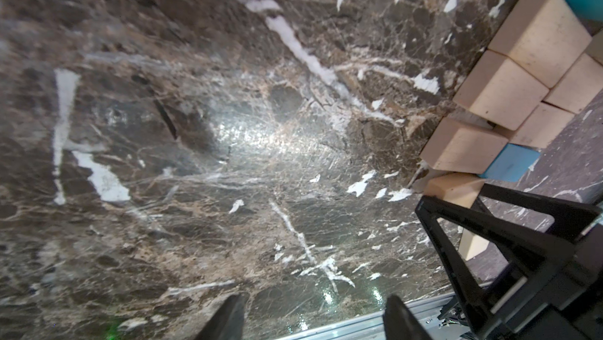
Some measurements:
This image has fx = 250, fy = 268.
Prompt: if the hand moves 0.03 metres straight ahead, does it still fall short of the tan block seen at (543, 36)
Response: yes

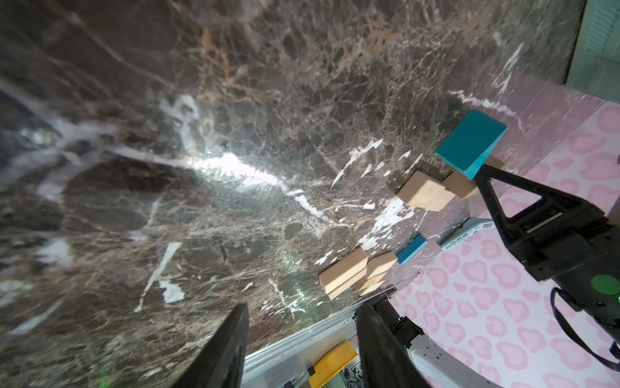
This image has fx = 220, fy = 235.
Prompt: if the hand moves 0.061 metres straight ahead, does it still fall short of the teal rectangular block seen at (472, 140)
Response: yes

